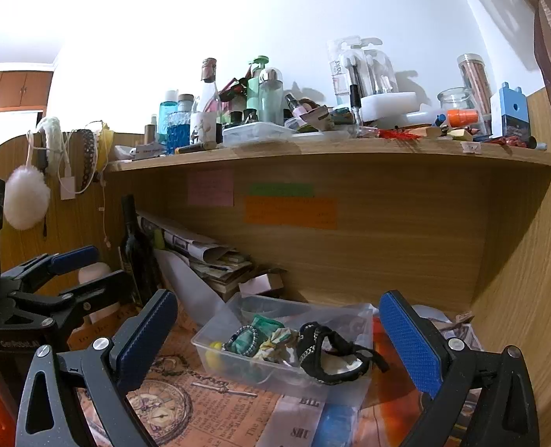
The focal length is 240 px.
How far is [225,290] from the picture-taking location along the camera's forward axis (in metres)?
0.48

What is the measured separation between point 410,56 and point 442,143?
0.33m

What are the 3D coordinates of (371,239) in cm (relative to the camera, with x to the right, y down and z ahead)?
(18.6, 3.0, 44.2)

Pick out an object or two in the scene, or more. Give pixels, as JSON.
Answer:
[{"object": "black scrunchie", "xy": [323, 357]}]

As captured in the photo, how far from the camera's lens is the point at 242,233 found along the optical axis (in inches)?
22.15

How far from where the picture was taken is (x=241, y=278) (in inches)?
20.55

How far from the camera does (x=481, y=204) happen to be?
1.078ft

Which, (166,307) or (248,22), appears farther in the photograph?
(248,22)

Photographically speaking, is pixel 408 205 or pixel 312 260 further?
pixel 312 260

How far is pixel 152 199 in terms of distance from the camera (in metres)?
0.60

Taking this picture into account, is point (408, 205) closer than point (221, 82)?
Yes

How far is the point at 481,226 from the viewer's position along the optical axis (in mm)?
335

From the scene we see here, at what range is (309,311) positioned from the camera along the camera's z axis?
0.41 m

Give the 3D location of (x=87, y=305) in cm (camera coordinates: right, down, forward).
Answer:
(-11.0, 4.7, 10.3)

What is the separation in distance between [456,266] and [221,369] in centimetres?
46.3

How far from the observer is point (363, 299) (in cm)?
47.1

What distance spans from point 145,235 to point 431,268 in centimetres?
57.5

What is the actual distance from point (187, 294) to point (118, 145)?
1.227 ft
